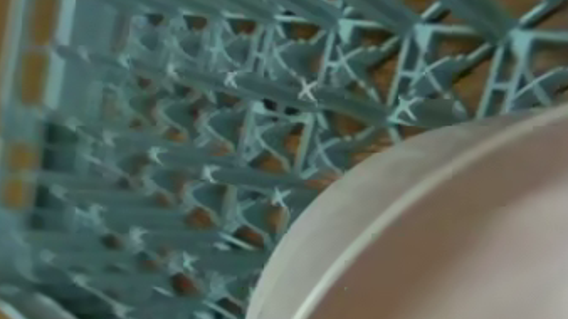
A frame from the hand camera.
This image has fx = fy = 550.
1. Let me know the depth of the surface at column 98, row 120.
49.2 cm
2. For the surface at column 360, row 59 and the surface at column 74, row 276, whose distance to the camera is larger?
the surface at column 74, row 276
3. Would you say the surface at column 274, row 146 sits under 90 cm away from the camera? Reply YES or NO.
YES
4. distance from the surface at column 98, row 120 to the surface at column 74, row 276?
14.6 cm
5. Checking: how far is the surface at column 427, row 74 from my camera right now?
31.5 cm
6. What's the distance to the surface at column 131, row 83 from the camera position?
46.9 cm
7. What is the depth value of the surface at column 118, row 214?
46.5 cm
